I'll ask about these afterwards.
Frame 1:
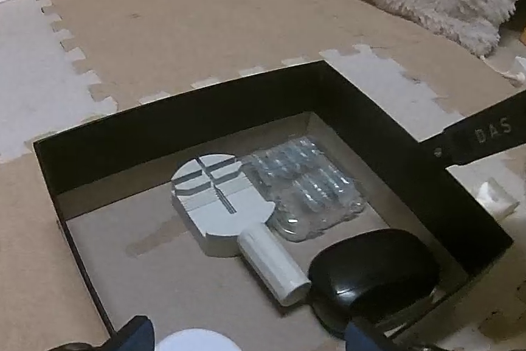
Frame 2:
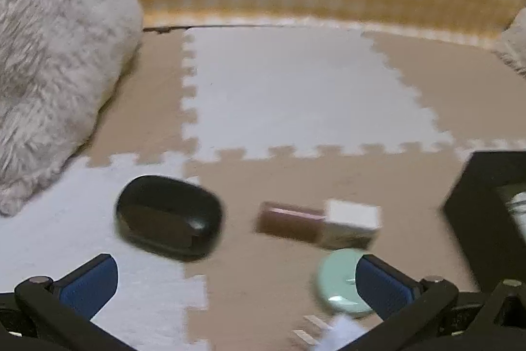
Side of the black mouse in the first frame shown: right.
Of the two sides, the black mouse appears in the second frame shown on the left.
